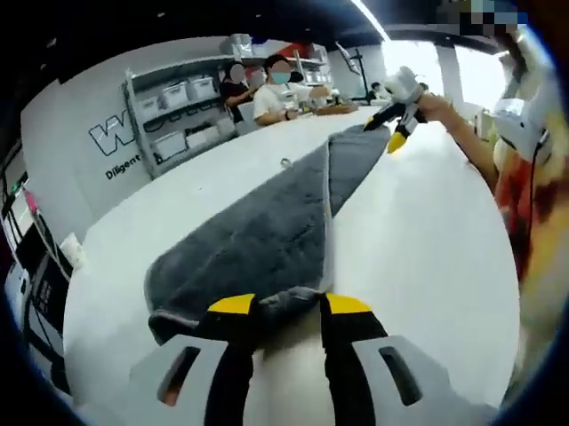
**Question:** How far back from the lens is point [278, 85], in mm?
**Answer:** 1444 millimeters.

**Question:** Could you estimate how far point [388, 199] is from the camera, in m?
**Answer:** 0.230 meters.

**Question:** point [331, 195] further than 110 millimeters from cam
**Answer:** Yes.

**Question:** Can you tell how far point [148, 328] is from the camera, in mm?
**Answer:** 127 millimeters.

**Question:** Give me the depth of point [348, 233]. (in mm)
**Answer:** 196 millimeters.

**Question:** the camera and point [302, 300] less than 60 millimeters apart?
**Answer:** No.

